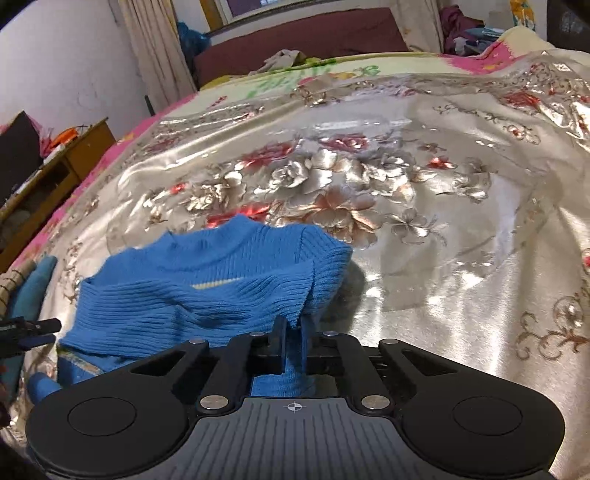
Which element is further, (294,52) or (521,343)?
(294,52)

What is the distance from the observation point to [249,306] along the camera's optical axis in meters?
0.189

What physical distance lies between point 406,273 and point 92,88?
2453 mm

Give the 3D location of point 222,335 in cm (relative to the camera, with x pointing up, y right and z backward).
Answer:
(-5.8, -5.2, -18.8)

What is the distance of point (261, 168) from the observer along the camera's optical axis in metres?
0.398

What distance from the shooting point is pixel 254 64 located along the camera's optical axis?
1684 mm

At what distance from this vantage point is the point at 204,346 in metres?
0.083

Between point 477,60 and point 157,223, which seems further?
point 477,60

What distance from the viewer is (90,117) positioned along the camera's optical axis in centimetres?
147.0

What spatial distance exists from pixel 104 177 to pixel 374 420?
929 millimetres

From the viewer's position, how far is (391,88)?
542mm

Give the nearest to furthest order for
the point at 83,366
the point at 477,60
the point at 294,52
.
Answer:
the point at 83,366
the point at 477,60
the point at 294,52

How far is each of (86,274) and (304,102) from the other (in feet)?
1.892

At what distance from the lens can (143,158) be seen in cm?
63.5

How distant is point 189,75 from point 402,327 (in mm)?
2452

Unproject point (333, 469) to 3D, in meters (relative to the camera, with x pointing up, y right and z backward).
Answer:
(-0.038, 0.007, -0.037)

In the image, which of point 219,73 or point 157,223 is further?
point 219,73

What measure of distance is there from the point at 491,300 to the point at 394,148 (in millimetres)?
252

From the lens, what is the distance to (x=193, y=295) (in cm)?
22.1

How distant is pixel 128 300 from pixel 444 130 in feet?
1.604

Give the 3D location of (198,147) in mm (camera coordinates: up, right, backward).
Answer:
(230, -209, -535)

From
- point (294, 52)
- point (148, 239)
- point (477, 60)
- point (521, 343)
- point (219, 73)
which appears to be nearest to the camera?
point (521, 343)

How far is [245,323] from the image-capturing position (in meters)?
0.182
